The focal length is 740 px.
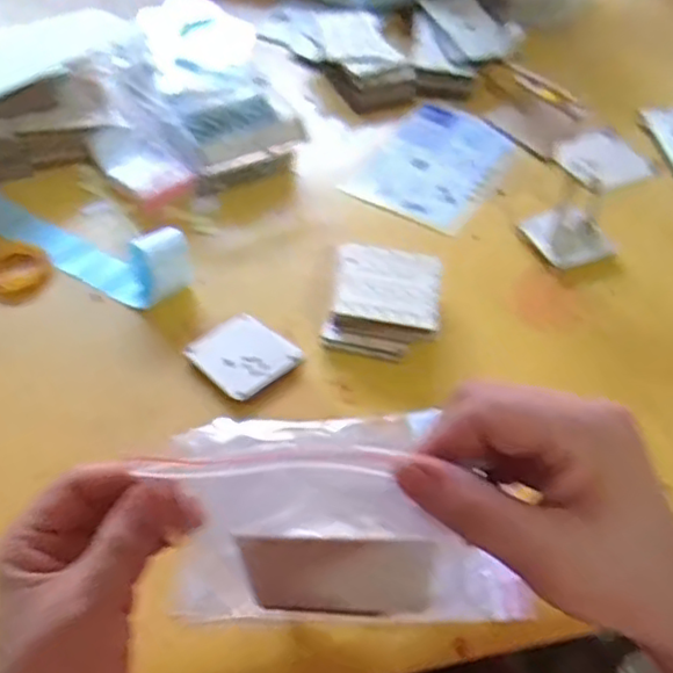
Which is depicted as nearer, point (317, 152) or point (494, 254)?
point (494, 254)

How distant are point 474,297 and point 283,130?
265 millimetres

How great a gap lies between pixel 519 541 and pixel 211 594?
26.9 cm

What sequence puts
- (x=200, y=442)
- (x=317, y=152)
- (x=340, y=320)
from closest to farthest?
(x=200, y=442)
(x=340, y=320)
(x=317, y=152)

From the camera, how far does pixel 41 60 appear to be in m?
0.816

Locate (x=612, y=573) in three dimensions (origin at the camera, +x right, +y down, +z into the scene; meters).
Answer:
(0.100, 0.087, 0.271)

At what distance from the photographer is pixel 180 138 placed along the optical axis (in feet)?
2.515

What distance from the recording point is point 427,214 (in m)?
0.813

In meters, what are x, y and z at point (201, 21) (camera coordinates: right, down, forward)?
(-0.160, -0.357, 0.899)

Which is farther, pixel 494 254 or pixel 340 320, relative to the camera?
pixel 494 254

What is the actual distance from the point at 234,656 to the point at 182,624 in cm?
4.1

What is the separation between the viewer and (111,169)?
791mm

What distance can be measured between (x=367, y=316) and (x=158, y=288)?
0.191m

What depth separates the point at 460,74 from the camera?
0.984m

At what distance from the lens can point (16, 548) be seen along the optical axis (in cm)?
31.8

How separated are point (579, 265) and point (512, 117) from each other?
270mm

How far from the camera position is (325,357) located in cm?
65.5

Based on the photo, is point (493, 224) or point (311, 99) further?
point (311, 99)

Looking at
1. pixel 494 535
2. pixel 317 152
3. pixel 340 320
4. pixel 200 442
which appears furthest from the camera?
pixel 317 152

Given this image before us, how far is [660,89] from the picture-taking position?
42.82 inches

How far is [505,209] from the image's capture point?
0.800 metres

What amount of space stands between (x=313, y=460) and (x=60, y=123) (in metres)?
0.641

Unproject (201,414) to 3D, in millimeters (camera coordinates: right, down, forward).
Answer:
(-113, 66, 606)
